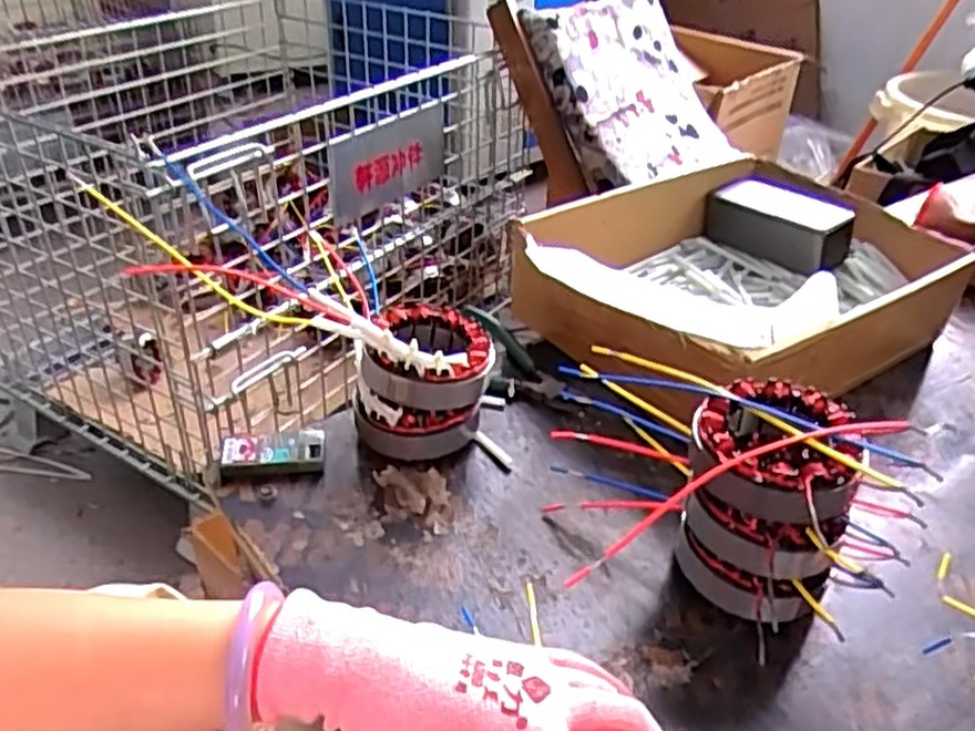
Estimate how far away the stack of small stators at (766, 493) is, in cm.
46.6
